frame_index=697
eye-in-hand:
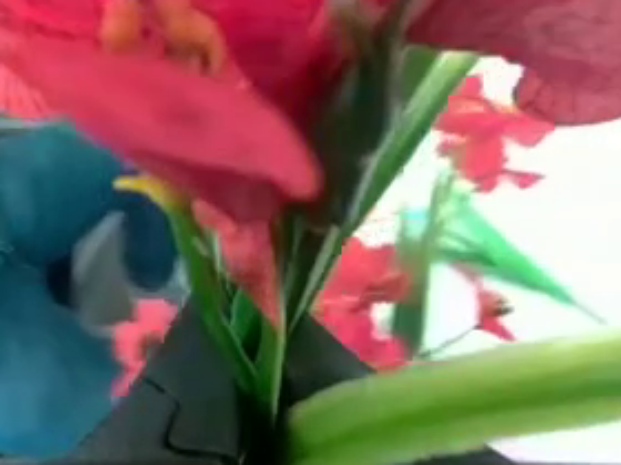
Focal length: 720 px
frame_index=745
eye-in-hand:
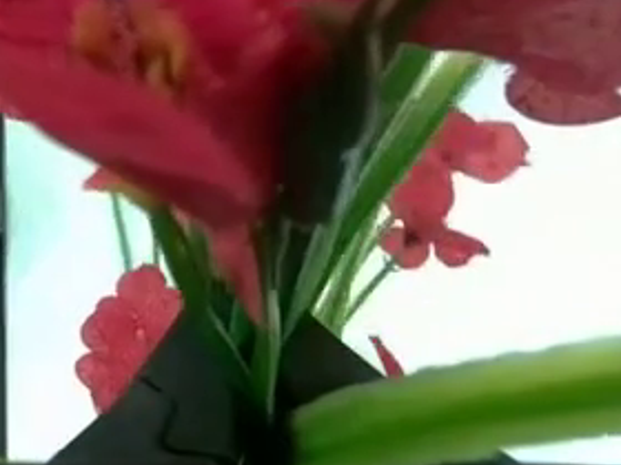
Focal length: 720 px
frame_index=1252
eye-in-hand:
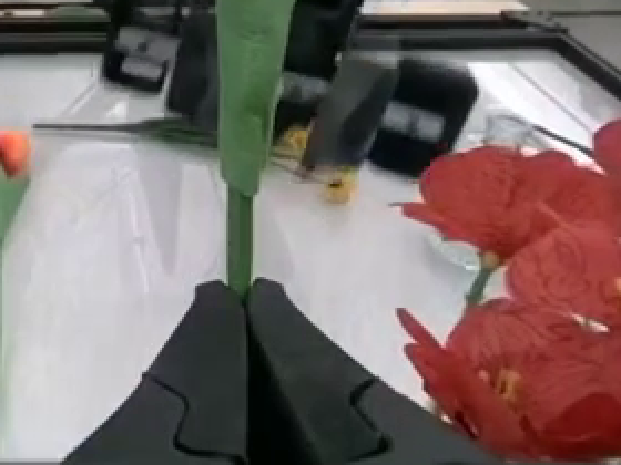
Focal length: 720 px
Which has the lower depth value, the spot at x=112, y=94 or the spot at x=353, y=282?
The spot at x=353, y=282.
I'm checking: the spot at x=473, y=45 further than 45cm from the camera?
Yes.
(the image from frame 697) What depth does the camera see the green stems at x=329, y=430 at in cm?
7cm.
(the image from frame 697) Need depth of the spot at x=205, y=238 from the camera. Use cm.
8cm.
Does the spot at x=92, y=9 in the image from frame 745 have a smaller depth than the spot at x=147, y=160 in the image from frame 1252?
Yes.
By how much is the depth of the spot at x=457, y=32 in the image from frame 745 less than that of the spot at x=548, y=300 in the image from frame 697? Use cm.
37cm.
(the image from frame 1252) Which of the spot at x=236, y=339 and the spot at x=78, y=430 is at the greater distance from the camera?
The spot at x=78, y=430.
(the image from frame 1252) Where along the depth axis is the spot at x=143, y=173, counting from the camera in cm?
59cm.
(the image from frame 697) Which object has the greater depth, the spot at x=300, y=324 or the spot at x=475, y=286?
The spot at x=475, y=286.
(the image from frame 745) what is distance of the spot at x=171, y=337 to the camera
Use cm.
8cm.
